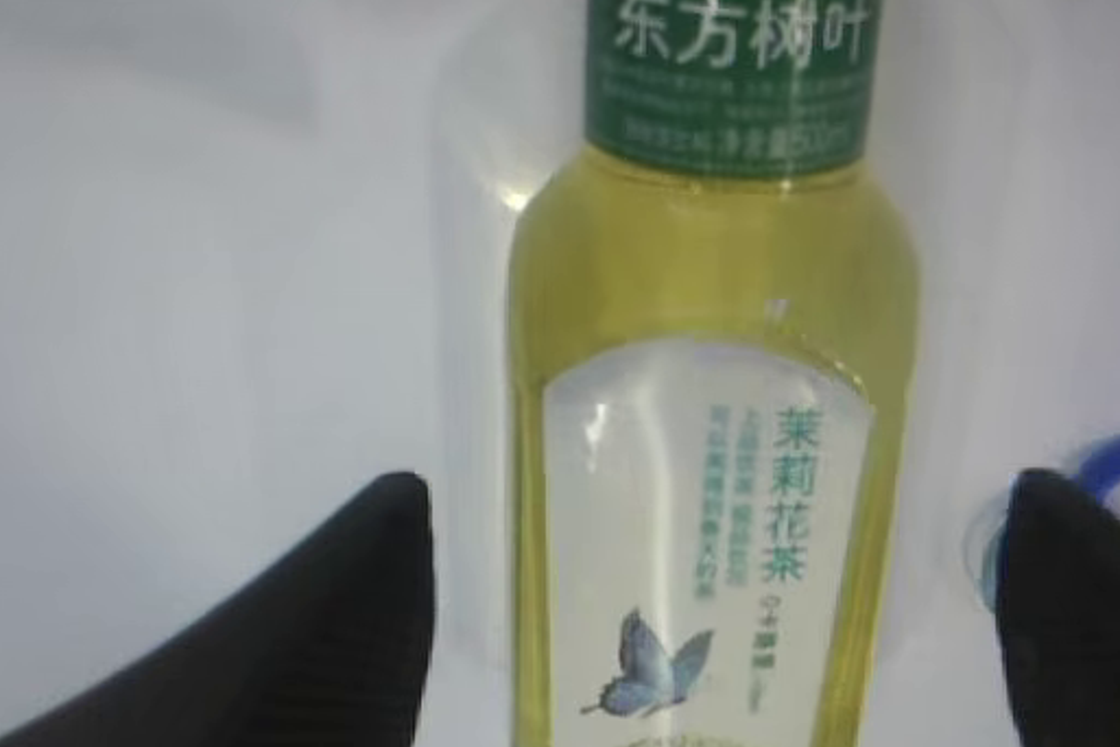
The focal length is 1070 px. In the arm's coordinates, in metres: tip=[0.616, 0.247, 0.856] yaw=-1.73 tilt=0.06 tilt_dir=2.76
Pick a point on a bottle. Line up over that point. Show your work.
Bottle: pixel (717, 267)
Going straight down, the gripper lands at: (716, 432)
Gap right in the image: about 0.001 m
Gap up in the image: about 0.020 m
Image right, in the arm's axes = (cos(yaw), sin(yaw)) = (cos(-1.73), sin(-1.73)) = (-0.159, -0.987)
Image up, in the arm's axes = (-sin(yaw), cos(yaw)) = (0.987, -0.159)
Move = gap right * image right + gap up * image up = 0.001 * (-0.159, -0.987) + 0.020 * (0.987, -0.159) = (0.020, -0.004) m
Goal = tip + move = (0.616, 0.247) + (0.020, -0.004) = (0.636, 0.243) m
Length of the move = sqrt(0.020^2 + (-0.004)^2) = 0.02040 m
Lined up already (within 0.02 m)? 0.02040 >= 0.02, so no
